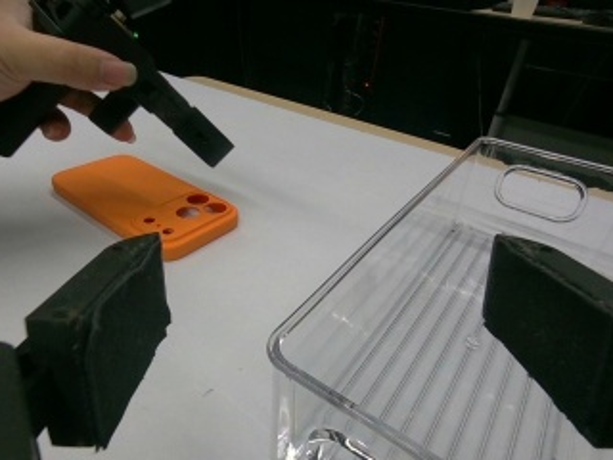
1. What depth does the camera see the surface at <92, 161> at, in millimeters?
Approximately 354 mm.
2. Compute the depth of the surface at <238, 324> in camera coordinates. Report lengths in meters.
The camera is 0.228 m from the surface at <238, 324>.
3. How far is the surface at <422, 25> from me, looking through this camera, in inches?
Around 71.5 in.
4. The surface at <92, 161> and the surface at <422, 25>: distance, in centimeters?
That's roughly 181.4 cm.
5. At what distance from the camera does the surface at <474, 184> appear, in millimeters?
Around 319 mm.
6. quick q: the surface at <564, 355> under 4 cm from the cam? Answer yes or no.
no
